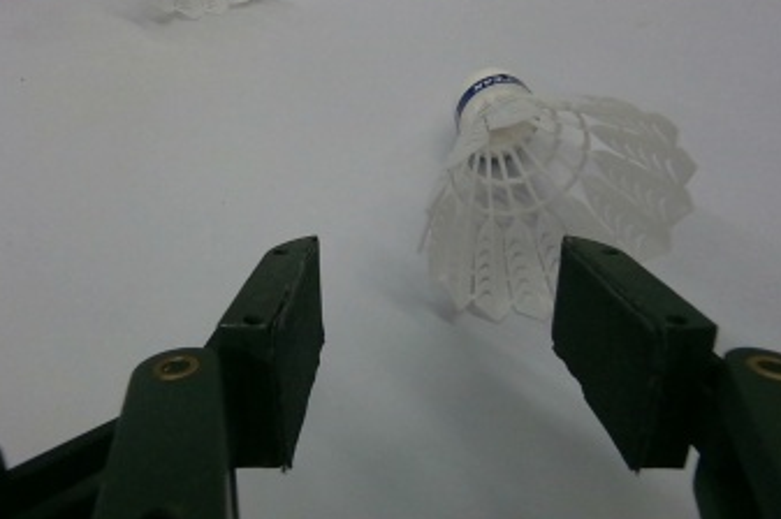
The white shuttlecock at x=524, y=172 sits 15.8 cm from the camera.
